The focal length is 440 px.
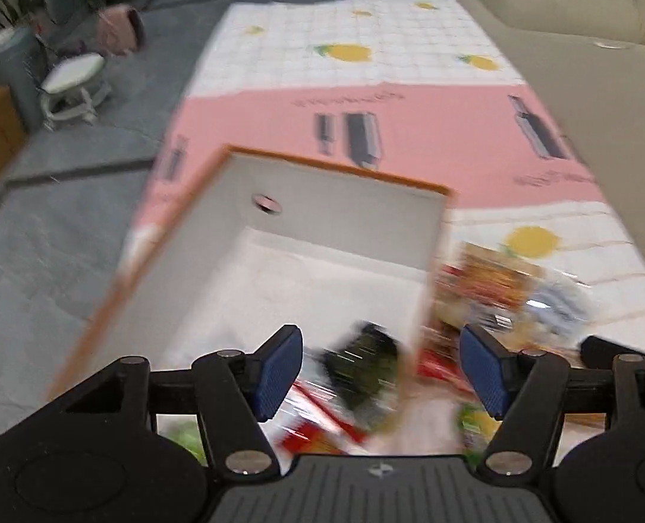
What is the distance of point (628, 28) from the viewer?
0.838 m

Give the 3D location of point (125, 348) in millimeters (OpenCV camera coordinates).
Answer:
(-156, 69, 321)

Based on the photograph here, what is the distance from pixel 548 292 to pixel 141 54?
6.526 feet

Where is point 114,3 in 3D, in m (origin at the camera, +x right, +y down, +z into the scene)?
(-1.429, -1.634, 2.327)

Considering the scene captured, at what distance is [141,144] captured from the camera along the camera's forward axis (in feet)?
4.266

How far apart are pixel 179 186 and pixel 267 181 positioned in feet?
0.605

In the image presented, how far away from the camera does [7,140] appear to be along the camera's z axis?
1297mm

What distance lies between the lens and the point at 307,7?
93.8 cm

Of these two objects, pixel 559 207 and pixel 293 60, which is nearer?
pixel 559 207

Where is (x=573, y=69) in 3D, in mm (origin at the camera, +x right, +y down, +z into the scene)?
(481, -370, 702)

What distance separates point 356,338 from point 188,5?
247.3cm

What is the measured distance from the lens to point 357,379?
33.6 cm

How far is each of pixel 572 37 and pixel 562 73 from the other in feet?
0.749

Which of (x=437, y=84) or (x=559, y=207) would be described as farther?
(x=437, y=84)

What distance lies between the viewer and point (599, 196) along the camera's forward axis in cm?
48.3

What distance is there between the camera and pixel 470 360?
12.6 centimetres

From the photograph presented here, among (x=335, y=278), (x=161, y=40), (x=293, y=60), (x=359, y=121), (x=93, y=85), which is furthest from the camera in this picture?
(x=161, y=40)

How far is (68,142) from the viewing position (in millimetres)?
1355

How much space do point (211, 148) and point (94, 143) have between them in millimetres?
997

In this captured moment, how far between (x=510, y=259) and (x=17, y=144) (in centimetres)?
169.6

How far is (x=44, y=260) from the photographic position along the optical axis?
102.5cm

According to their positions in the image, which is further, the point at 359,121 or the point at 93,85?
the point at 93,85

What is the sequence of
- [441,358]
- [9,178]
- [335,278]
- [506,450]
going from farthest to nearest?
[9,178] > [335,278] > [441,358] > [506,450]
